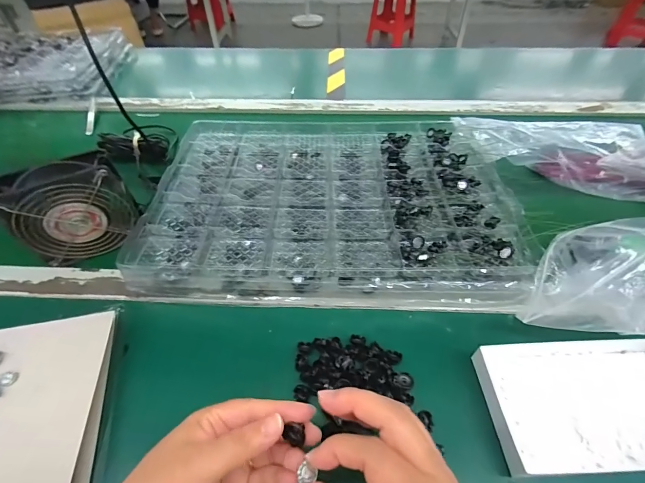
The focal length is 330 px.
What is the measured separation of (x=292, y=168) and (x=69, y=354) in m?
0.338

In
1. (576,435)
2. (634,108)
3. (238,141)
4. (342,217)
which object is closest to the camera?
(576,435)

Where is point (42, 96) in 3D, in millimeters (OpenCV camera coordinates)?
(-607, -316, 721)

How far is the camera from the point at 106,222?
409mm

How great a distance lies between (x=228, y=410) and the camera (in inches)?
8.86

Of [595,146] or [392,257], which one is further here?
[595,146]

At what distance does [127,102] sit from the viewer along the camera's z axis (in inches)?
27.36

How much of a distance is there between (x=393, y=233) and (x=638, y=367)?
0.266 m

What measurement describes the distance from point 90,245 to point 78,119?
440 mm

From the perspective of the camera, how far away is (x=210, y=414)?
22.3 centimetres

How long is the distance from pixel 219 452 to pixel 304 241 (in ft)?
0.771

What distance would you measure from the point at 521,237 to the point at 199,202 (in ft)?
1.280

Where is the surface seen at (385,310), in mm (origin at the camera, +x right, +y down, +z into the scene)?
(69, 76, 364)

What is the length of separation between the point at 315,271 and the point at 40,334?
274 mm

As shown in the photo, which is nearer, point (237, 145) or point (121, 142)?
point (237, 145)

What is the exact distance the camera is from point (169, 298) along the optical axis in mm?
380

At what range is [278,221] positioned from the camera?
1.344 feet

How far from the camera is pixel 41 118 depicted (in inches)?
27.66

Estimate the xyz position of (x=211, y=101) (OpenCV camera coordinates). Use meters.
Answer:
(-0.233, -0.295, 0.699)

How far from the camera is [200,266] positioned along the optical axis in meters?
0.342

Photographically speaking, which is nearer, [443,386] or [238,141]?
[443,386]

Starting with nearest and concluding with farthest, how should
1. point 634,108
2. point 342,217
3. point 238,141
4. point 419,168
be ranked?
point 342,217 → point 419,168 → point 238,141 → point 634,108

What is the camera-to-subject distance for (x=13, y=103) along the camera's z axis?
0.717 metres
